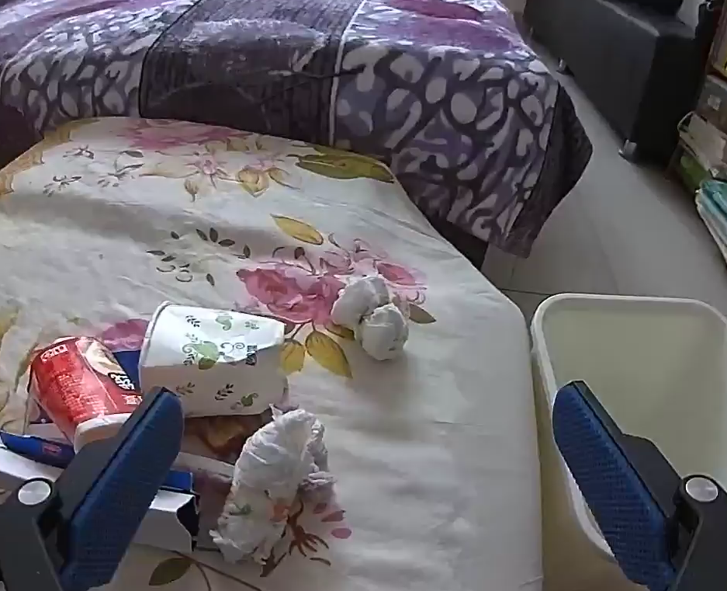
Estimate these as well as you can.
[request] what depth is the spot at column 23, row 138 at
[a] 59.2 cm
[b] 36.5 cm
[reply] a
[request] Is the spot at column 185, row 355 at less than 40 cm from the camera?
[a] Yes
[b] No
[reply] a
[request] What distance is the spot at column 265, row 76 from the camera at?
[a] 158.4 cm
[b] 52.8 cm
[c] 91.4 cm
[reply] b
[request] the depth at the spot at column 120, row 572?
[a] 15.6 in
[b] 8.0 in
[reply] b
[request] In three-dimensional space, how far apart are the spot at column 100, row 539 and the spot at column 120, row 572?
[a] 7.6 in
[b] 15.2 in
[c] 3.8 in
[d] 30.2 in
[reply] a
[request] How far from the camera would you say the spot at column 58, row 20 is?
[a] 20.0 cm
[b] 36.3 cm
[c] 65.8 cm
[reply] c
